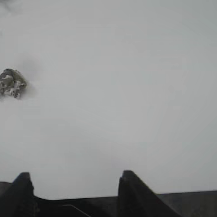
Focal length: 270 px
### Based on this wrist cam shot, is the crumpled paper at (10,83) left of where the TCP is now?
Yep.

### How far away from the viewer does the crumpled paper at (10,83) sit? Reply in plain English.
Measured from the camera, the crumpled paper at (10,83) is 31.0 centimetres away.

